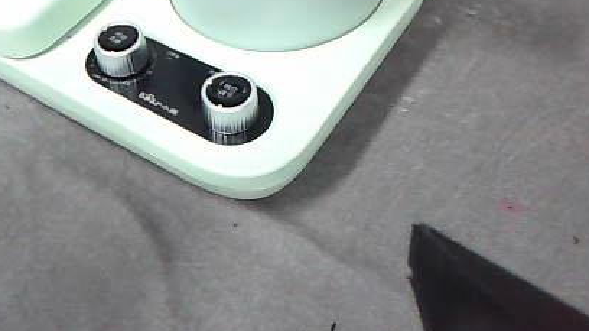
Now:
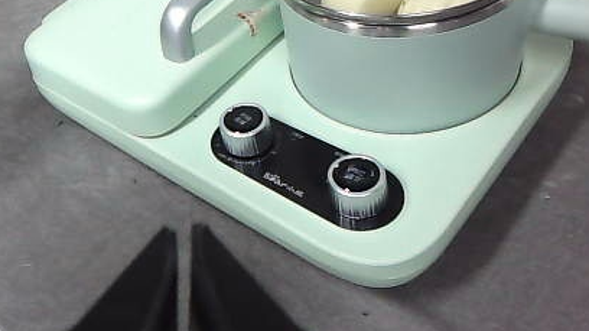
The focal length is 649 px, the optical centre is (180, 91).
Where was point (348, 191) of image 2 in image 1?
[221, 107]
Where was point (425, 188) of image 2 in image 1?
[293, 103]
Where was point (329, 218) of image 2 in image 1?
[202, 135]
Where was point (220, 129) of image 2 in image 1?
[94, 49]
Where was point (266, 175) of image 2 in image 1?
[141, 95]
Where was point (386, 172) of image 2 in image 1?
[257, 88]
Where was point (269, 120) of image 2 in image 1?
[144, 39]
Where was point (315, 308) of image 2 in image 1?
[188, 223]
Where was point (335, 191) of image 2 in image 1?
[208, 108]
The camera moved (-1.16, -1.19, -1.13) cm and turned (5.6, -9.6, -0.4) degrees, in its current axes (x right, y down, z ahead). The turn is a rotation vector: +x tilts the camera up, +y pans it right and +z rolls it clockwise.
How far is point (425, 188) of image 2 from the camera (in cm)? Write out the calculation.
Same point in image 1: (293, 103)
Lens distortion: small
With the camera's turn undone = (293, 103) rotated by (-5.6, 9.6, 0.4) degrees = (411, 170)
Parallax in y = 170 - 188 = -18 px
Pixels from centre = 170 - 91 = 79 px
Depth = (focal length * move down - pixels from centre * move ahead) / parallax = (649 * (-1.19) - 79 * (-1.13)) / (-18) = (-772.31 - (-89.27)) / (-18) = -683.04 / (-18) = 37.9 cm
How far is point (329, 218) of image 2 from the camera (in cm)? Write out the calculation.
Same point in image 1: (202, 135)
Lens distortion: small
With the camera's turn undone = (202, 135) rotated by (-5.6, 9.6, 0.4) degrees = (313, 202)
Parallax in x = 313 - 329 = -16 px
Pixels from centre = 313 - 180 = 133 px
Depth = (focal length * move right - pixels from centre * move ahead) / parallax = (649 * (-1.16) - 133 * (-1.13)) / (-16) = (-752.84 - (-150.29)) / (-16) = -602.55 / (-16) = 37.7 cm
